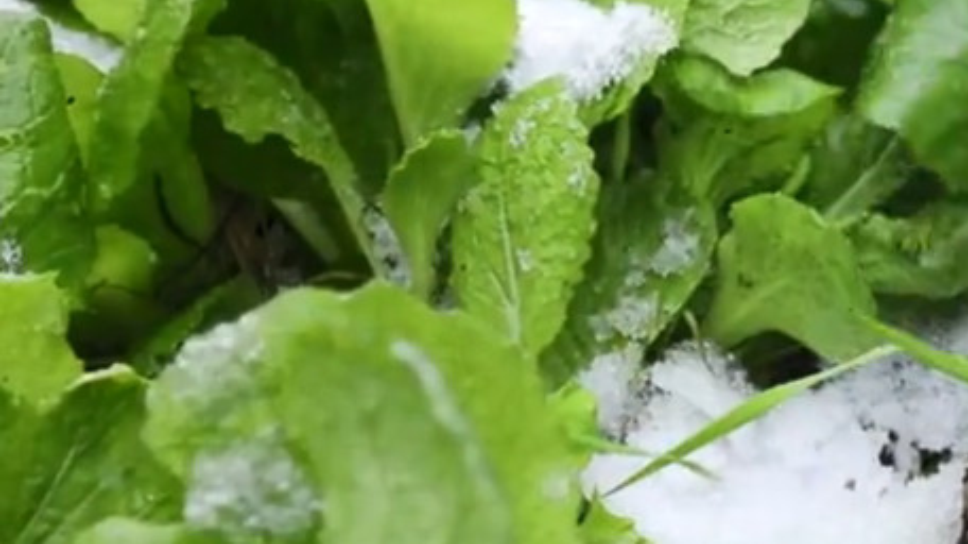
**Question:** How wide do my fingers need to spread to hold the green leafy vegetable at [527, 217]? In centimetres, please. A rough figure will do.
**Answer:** 5

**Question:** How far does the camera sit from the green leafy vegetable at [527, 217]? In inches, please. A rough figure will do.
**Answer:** 46

